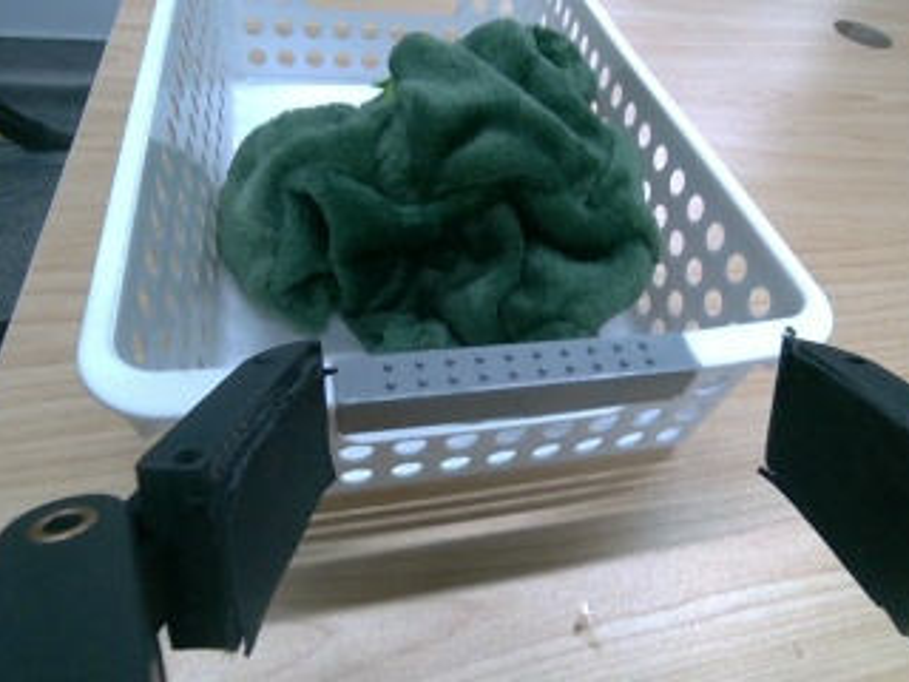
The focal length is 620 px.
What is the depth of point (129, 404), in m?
0.113
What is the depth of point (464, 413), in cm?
13.2
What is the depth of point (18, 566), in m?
0.054
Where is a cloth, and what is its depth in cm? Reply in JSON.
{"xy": [433, 214], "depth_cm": 18.7}
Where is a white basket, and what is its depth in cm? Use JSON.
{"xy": [470, 410], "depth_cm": 13.1}
